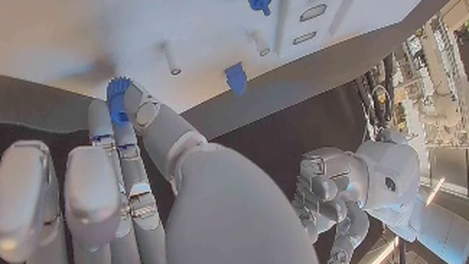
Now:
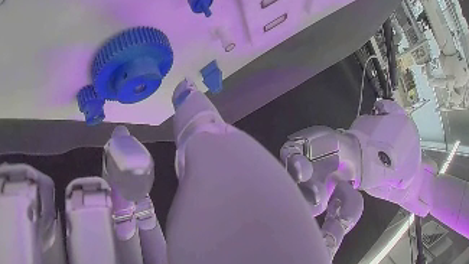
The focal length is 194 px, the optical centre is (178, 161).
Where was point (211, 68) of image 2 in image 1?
[237, 69]
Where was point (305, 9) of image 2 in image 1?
[330, 31]
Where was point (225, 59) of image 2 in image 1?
[252, 63]
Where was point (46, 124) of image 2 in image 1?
[60, 96]
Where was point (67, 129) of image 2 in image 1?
[77, 105]
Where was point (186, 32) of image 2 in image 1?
[227, 27]
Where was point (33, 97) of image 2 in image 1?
[56, 60]
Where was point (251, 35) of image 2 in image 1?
[282, 45]
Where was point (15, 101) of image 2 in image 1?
[33, 60]
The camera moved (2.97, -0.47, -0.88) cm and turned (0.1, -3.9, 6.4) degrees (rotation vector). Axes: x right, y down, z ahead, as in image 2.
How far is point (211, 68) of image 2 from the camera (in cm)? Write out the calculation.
In image 1: (237, 69)
Lens distortion: too large to triangulate
Depth by eye: about 19.2 cm
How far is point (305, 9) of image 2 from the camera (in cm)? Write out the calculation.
In image 1: (330, 31)
Lens distortion: too large to triangulate
Depth by eye: about 14.6 cm
